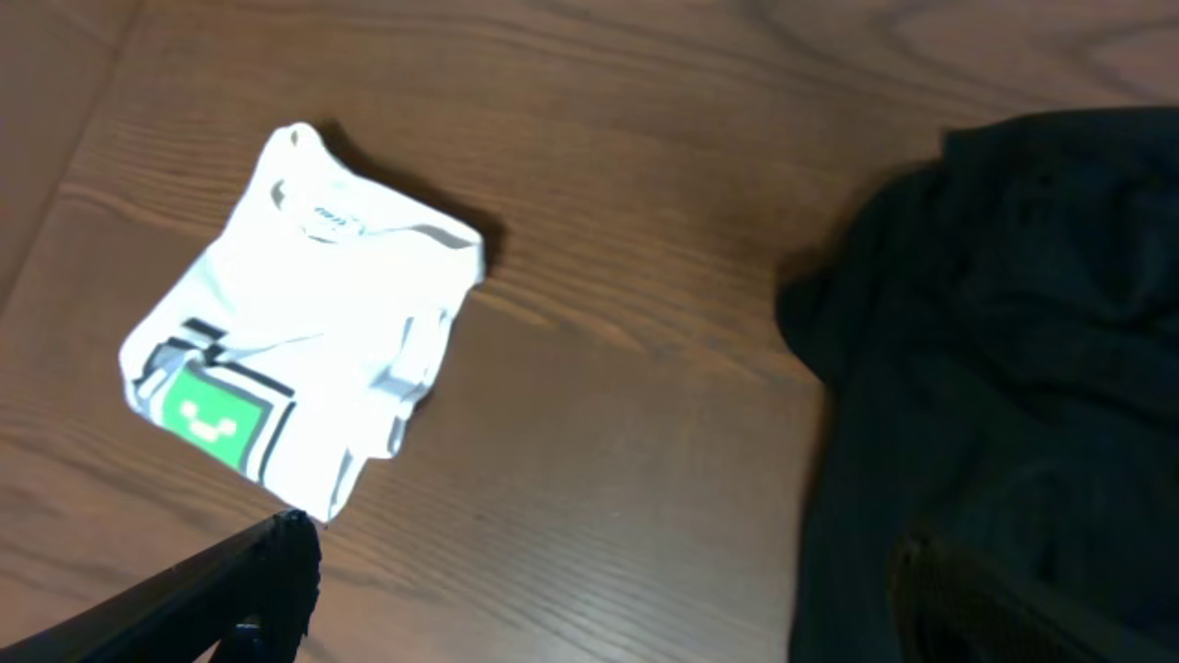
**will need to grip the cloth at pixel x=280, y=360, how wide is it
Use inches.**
7.0 inches

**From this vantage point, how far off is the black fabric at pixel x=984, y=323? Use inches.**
13.3 inches

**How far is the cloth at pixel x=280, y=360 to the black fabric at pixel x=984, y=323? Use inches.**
16.6 inches

